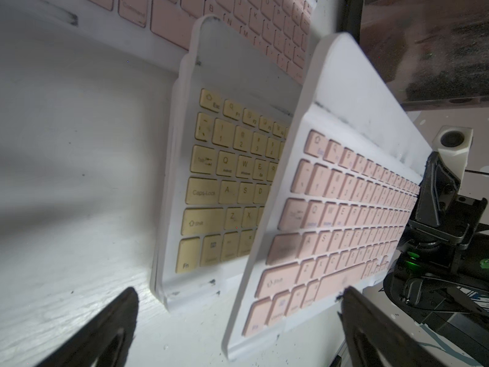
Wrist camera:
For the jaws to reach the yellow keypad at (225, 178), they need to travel 9 millimeters to the left, 29 millimeters up and 57 millimeters forward.
